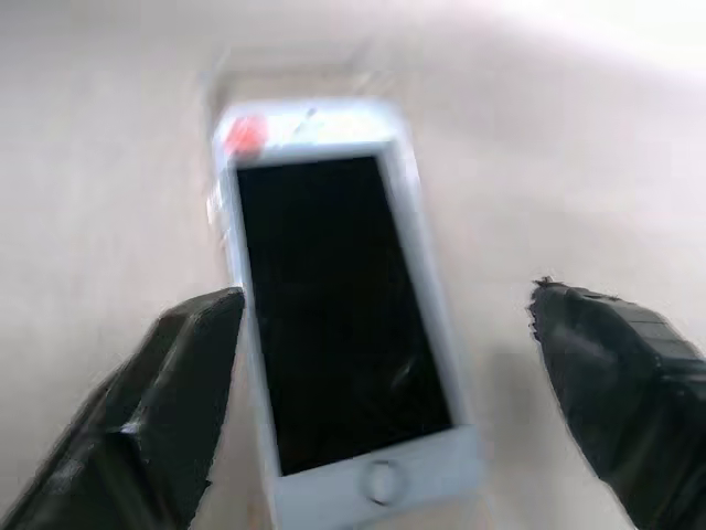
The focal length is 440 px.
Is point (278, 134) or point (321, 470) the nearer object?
point (321, 470)

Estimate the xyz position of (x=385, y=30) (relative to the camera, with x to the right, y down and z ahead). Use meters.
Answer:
(0.014, -0.087, 0.161)

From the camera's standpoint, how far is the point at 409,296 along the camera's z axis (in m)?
0.135

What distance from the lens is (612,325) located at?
0.239 ft

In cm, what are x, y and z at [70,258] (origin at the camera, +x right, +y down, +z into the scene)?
(-7.8, -0.2, 12.1)

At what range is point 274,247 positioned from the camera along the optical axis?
0.425 feet

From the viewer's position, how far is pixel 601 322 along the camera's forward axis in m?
0.075

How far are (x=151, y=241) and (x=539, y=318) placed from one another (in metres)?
0.106

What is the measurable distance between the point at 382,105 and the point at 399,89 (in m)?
0.010

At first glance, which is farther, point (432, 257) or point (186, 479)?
point (432, 257)

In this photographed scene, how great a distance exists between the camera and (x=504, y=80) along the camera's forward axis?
0.553 feet

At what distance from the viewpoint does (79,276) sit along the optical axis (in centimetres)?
12.0

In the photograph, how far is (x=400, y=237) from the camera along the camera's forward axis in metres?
0.140

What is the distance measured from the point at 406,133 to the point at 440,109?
1.8 cm

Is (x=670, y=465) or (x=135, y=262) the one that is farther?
(x=135, y=262)

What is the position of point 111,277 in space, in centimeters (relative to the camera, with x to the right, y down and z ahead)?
(-6.6, 0.4, 12.2)

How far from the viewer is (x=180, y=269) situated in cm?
12.6

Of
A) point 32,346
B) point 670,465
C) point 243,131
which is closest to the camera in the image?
point 670,465

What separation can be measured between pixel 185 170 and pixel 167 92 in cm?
2.8

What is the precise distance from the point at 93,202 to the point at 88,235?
1.0 cm

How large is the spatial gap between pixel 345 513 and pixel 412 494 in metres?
0.019

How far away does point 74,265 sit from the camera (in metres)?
0.121

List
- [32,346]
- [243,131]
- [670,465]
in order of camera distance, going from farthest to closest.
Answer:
[243,131]
[32,346]
[670,465]
